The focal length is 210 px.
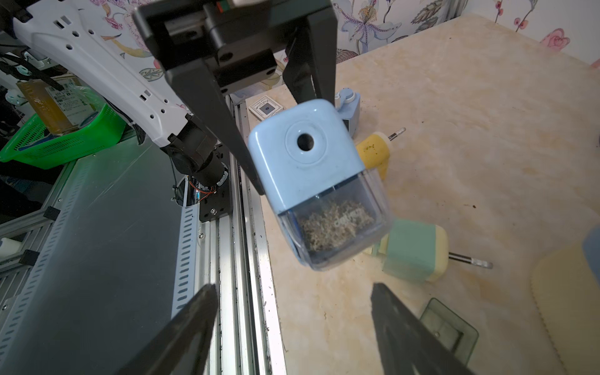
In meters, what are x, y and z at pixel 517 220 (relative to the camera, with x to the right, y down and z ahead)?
(0.329, 0.056, 0.306)

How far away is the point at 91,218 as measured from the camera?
53.2 cm

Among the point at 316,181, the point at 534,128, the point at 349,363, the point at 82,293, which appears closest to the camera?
the point at 316,181

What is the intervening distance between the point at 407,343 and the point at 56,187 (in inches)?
37.98

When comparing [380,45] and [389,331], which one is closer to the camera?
[389,331]

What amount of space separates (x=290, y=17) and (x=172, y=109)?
31.7 cm

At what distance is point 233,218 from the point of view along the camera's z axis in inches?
16.96

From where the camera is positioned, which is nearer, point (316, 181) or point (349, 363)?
point (316, 181)

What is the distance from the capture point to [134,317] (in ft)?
1.210

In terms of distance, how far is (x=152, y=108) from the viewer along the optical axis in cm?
32.6

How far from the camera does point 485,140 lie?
387 mm

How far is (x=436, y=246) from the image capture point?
9.54 inches

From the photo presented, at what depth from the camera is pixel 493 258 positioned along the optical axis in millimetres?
289

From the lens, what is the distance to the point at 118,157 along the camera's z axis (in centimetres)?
65.0

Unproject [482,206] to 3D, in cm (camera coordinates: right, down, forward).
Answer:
(29.9, 3.9, 32.9)

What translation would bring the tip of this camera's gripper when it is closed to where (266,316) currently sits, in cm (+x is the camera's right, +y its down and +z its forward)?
(-4.2, 14.5, 22.6)

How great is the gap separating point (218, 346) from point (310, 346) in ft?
0.464

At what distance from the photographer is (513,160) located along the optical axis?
35.5 centimetres

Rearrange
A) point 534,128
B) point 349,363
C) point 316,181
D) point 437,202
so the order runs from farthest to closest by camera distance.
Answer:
point 534,128 > point 437,202 > point 349,363 > point 316,181

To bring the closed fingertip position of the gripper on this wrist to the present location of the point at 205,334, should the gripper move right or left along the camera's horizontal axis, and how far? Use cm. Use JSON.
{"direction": "left", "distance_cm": 3.6}

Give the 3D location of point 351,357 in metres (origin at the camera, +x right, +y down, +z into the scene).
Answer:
(0.076, 0.214, 0.271)

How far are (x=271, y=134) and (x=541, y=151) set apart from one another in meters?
0.498

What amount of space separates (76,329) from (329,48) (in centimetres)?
59.0

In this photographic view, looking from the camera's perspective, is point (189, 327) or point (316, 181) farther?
point (316, 181)

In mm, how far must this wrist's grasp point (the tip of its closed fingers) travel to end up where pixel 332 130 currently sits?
75

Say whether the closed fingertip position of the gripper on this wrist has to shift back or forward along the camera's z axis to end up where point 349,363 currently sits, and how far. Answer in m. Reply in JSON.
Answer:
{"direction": "forward", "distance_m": 0.173}

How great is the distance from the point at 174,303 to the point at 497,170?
0.593m
